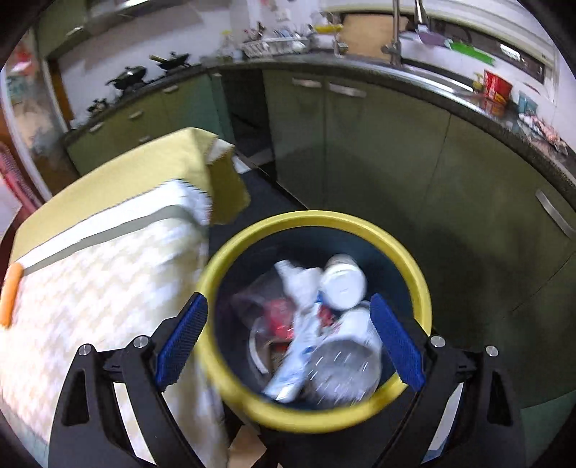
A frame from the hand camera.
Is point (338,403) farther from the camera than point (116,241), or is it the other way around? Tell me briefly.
Point (116,241) is deeper.
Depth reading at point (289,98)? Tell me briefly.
Estimated at 73.4 cm.
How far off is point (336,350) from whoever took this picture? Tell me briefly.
The depth is 14.4 cm.
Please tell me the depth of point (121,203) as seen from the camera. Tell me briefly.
Maybe 24.5 cm.
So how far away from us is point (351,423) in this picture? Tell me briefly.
Its depth is about 11.9 cm.
